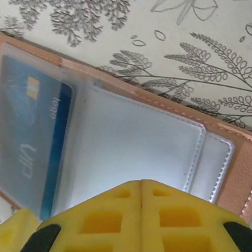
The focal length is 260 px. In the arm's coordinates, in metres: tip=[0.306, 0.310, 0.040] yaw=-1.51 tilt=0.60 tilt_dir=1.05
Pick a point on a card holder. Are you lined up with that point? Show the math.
Card holder: pixel (244, 162)
Where the gripper would land if it went straight down: (167, 170)
Gap right in the picture ≈ 0.031 m
Gap up in the picture ≈ 0.009 m
Picture right, in the arm's axes = (cos(yaw), sin(yaw)) = (cos(-1.51), sin(-1.51)) = (0.061, -0.998)
Picture up, in the arm's axes = (-sin(yaw), cos(yaw)) = (0.998, 0.061)
Move = gap right × picture right + gap up × picture up = 0.031 × (0.061, -0.998) + 0.009 × (0.998, 0.061) = (0.011, -0.030) m
New position = tip + move = (0.306, 0.310) + (0.011, -0.030) = (0.317, 0.280) m
Length of the move = √(0.011² + (-0.030)²) = 0.032 m
Lined up (within 0.02 m)? 0.032 ≥ 0.02, so no
